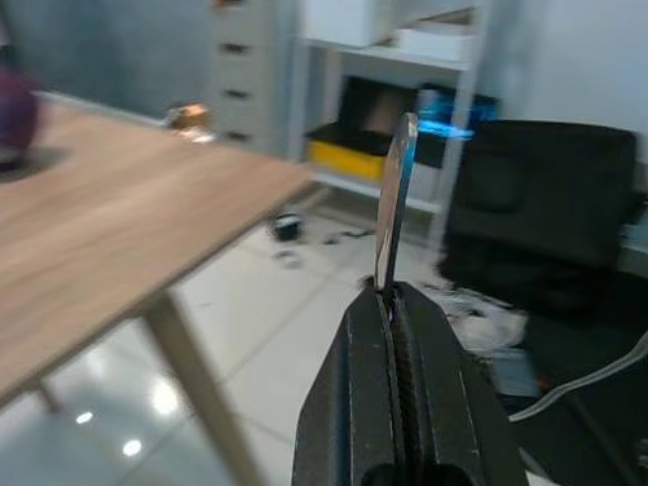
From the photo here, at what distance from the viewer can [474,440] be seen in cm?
7.0

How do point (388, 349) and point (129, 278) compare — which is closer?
point (388, 349)

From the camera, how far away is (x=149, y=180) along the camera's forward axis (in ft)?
1.680

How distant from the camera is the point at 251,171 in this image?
0.529 meters

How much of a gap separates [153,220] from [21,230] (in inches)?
4.18

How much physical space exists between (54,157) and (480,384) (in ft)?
1.888

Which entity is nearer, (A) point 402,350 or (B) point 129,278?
(A) point 402,350

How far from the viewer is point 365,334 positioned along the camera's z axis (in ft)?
0.275

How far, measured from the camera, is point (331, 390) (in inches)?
3.03

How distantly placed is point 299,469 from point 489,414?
0.029m

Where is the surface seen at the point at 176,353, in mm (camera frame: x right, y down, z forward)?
(-155, 116, 550)

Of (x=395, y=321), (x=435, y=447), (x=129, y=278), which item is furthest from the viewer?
(x=129, y=278)

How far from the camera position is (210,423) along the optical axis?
620 millimetres

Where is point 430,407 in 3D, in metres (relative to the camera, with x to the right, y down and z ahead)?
(0.015, 0.023, 0.072)

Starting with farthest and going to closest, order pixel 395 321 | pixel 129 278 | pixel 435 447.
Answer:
pixel 129 278 → pixel 395 321 → pixel 435 447

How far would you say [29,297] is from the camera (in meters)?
0.358

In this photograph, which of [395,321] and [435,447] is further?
[395,321]

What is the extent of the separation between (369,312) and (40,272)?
0.366 metres

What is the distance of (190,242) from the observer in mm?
415

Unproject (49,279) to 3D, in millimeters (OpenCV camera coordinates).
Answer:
(-198, 26, 376)

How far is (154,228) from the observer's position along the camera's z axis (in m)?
0.436

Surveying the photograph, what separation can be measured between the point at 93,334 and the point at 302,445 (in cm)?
29.2

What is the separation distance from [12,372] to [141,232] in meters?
0.158
